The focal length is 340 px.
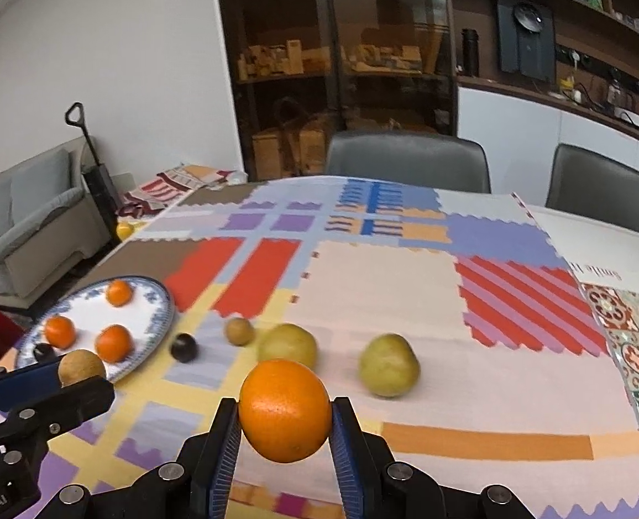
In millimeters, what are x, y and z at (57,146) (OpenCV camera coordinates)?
(-1753, -883, 1765)

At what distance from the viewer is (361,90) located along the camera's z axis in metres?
1.227

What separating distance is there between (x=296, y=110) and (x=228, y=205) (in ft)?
2.838

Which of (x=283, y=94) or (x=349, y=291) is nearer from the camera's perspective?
(x=349, y=291)

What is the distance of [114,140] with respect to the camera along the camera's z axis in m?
1.734

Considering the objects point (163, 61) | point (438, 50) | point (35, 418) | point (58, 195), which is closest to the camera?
point (35, 418)

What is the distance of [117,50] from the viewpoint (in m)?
1.427

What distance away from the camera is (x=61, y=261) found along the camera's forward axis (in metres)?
1.633

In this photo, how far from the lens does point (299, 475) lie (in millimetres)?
200

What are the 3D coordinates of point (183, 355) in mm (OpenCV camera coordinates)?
(-126, 86, 288)

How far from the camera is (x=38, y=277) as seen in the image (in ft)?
4.770

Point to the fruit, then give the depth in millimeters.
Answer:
(82, 368), 125 millimeters

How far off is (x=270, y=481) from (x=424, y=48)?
54.52 inches

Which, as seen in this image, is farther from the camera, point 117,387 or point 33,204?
point 33,204

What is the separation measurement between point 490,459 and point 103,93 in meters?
2.283

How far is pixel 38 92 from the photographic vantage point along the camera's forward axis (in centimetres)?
158.4

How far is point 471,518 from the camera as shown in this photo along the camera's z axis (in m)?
0.058

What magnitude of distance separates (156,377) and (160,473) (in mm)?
248
